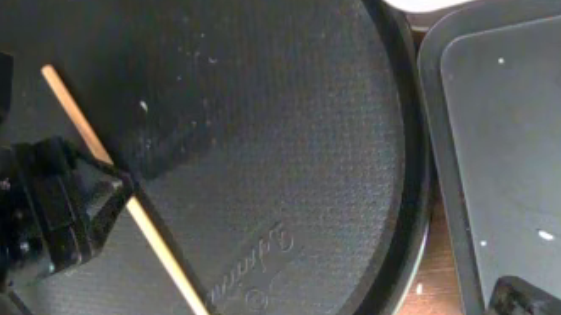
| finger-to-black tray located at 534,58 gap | 240mm. |
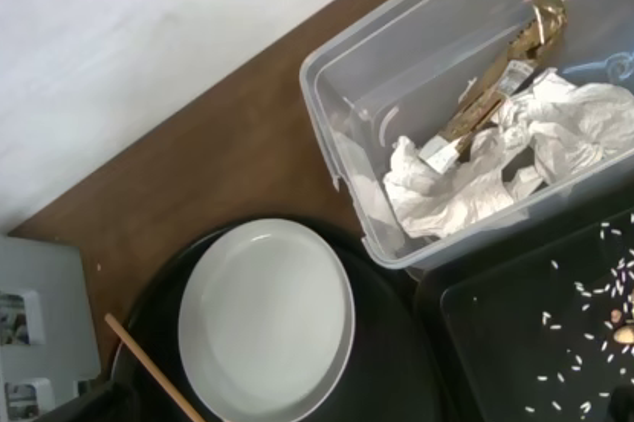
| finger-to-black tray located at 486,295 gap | 310mm. |
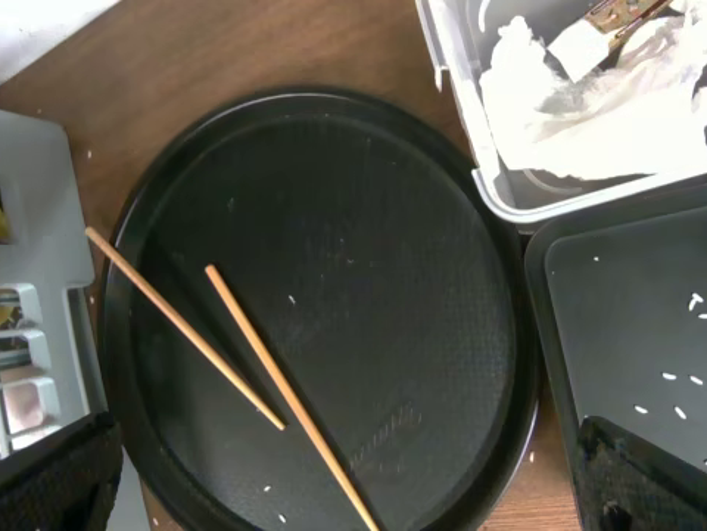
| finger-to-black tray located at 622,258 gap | 245mm. |
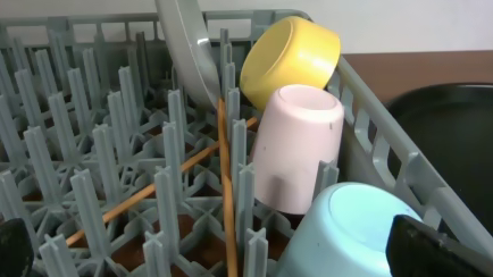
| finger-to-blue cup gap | 102mm. |
